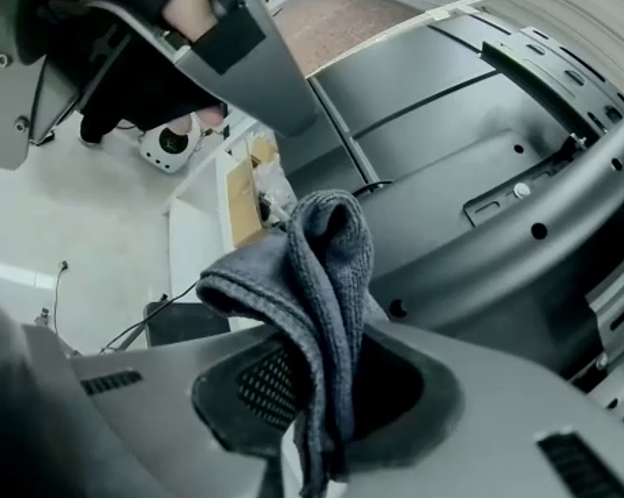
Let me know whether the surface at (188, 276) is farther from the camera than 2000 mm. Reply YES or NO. NO
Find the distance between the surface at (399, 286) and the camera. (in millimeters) 188 mm
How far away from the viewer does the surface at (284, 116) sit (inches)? 3.0 in
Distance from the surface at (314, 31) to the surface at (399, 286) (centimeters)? 325.8 cm
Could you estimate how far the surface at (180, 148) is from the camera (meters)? 1.118 m
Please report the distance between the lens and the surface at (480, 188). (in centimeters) 16.6 cm
